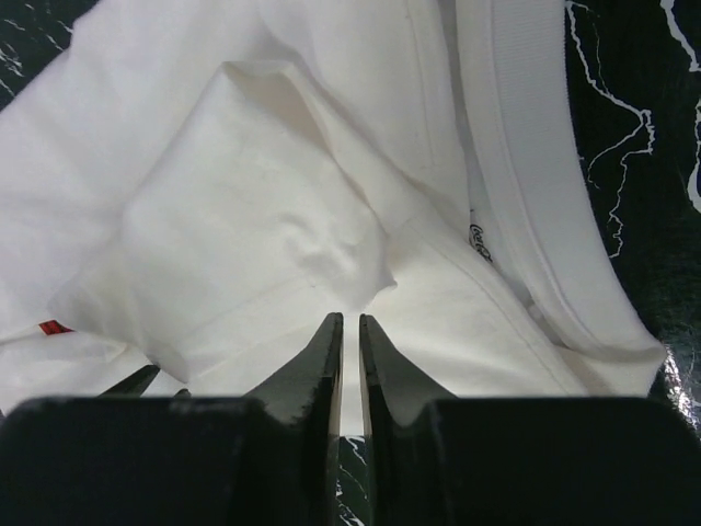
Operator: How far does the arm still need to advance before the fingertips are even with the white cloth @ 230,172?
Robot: Around 6.0 centimetres.
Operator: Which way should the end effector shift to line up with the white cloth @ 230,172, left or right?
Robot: Left.
